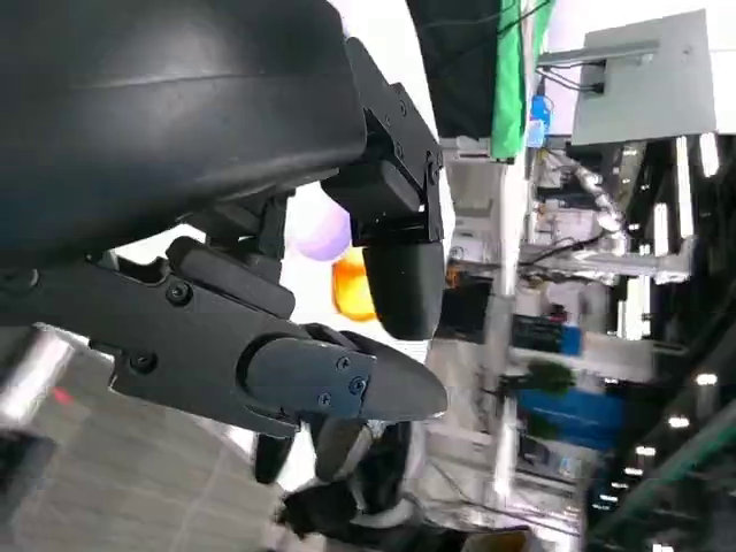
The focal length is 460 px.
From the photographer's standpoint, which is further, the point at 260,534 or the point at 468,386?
the point at 468,386

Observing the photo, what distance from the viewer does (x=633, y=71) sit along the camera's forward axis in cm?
136.7

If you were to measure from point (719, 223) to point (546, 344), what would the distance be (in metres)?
1.903

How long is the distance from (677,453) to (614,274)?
2577mm

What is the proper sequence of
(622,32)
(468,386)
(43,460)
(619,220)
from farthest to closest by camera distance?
(468,386) → (619,220) → (622,32) → (43,460)

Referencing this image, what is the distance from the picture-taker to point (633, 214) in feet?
15.499

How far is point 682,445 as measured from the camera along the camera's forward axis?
150.25 inches

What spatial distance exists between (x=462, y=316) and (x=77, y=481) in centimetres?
207.5

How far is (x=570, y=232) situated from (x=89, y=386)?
12.743 ft

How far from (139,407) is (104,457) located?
0.439 ft

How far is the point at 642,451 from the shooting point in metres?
4.389

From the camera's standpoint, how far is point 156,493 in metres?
1.221

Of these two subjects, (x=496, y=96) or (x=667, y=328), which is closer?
(x=496, y=96)

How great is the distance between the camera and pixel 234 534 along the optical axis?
1.544 meters

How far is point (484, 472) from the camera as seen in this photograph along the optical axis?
3099 mm

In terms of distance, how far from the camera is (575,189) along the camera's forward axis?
104.92 inches

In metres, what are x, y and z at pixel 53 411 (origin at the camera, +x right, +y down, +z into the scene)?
(-0.675, 0.282, 0.943)

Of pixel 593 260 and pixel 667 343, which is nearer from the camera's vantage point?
pixel 593 260

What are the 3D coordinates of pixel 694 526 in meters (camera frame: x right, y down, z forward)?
(2.664, 2.080, 3.730)

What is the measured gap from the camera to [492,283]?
2.724m

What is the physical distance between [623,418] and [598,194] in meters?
3.236

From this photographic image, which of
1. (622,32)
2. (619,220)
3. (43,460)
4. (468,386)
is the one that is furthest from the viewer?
(468,386)

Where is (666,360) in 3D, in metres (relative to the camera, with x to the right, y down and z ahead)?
(2.871, 0.817, 4.407)
